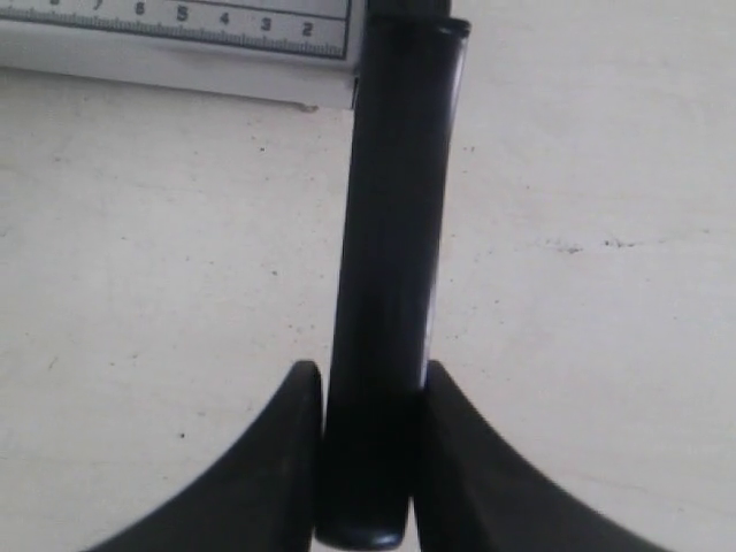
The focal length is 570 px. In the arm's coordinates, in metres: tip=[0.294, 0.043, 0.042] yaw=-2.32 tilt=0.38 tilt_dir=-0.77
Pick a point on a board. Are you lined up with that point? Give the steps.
Board: pixel (185, 39)
Going straight down, the gripper lands at: (364, 401)
Error right in the image ≈ -0.046 m
Error up in the image ≈ 0.085 m
Image right, in the arm's axes = (cos(yaw), sin(yaw)) = (cos(-2.32), sin(-2.32)) = (-0.681, -0.732)
Image up, in the arm's axes = (-sin(yaw), cos(yaw)) = (0.732, -0.681)
Move = error right × image right + error up × image up = -0.046 × (-0.681, -0.732) + 0.085 × (0.732, -0.681) = (0.094, -0.024) m
New position = tip + move = (0.294, 0.043) + (0.094, -0.024) = (0.388, 0.019) m
Length of the move = √(0.094² + (-0.024)²) = 0.097 m
Lined up (within 0.02 m)? 0.097 ≥ 0.02, so no
